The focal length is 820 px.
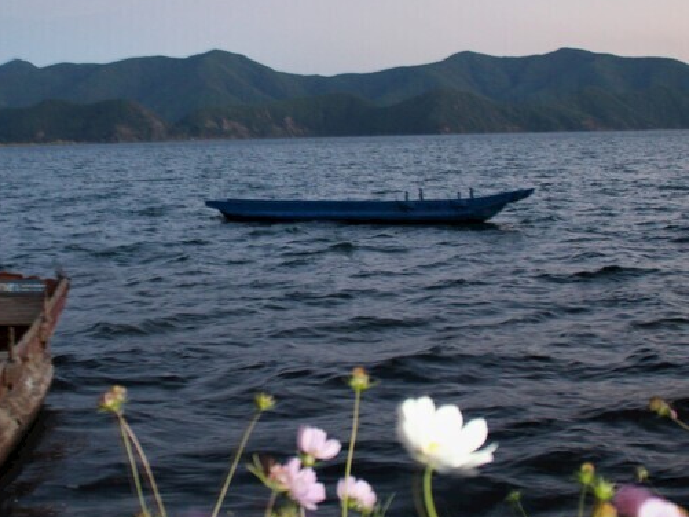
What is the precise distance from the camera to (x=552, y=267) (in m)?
26.7

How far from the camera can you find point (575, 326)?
1832cm

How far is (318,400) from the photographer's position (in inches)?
513

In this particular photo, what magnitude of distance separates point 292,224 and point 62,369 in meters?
25.6

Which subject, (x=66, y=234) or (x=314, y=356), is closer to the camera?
(x=314, y=356)

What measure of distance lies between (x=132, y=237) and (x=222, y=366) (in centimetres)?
2213

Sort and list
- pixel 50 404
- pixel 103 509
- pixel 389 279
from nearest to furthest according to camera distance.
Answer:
pixel 103 509 < pixel 50 404 < pixel 389 279

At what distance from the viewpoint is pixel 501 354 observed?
16015 millimetres

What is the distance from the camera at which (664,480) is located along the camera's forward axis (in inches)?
390

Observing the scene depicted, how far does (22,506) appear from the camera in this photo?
29.5 ft

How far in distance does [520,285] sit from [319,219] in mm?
15984

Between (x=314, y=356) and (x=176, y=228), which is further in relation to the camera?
(x=176, y=228)

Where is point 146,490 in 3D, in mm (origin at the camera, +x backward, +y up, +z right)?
(-9571, -2709, -2327)

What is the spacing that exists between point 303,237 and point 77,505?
26441mm

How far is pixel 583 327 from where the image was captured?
18.2 meters

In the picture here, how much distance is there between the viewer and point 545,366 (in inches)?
595

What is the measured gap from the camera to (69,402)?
12998 millimetres

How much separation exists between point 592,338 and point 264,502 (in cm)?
974

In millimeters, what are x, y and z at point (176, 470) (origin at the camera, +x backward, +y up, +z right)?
(-10295, -2660, -2117)

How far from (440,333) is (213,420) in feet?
22.5

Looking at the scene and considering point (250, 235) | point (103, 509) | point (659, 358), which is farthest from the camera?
point (250, 235)

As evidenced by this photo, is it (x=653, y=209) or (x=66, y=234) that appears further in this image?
(x=653, y=209)

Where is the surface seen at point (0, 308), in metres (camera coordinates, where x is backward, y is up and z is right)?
(-13.84, -0.90, -6.02)
